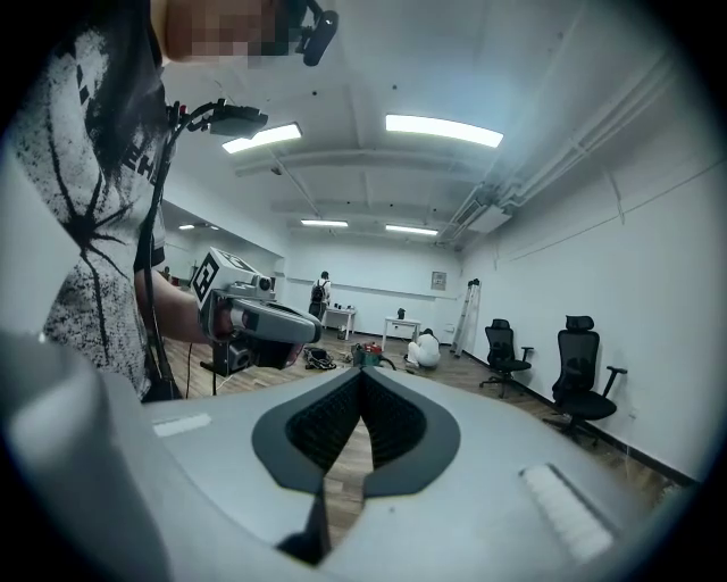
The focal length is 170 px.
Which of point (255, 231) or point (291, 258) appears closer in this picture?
point (255, 231)

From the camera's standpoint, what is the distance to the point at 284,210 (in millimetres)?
4460

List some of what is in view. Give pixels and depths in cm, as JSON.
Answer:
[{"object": "vacuum cleaner", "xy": [367, 355], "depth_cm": 244.2}]

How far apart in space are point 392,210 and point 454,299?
3.191 metres

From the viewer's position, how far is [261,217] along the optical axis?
420.5cm

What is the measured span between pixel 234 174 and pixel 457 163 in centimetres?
459.9

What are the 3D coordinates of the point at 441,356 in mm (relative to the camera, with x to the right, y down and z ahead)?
(1806, 1671, 3595)

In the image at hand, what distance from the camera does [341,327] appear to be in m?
4.308

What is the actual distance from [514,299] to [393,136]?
3.339 m

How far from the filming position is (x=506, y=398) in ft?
5.375

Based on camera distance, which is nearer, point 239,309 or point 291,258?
point 239,309

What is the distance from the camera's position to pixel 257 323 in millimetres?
156

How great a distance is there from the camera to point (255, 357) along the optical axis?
18.4 centimetres

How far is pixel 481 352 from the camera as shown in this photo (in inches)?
125.64

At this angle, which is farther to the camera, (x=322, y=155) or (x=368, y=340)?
(x=368, y=340)

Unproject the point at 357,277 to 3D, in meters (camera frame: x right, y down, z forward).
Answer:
(-0.181, -0.190, 5.229)

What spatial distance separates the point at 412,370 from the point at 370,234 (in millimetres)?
3796

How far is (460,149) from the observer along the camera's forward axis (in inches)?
80.54
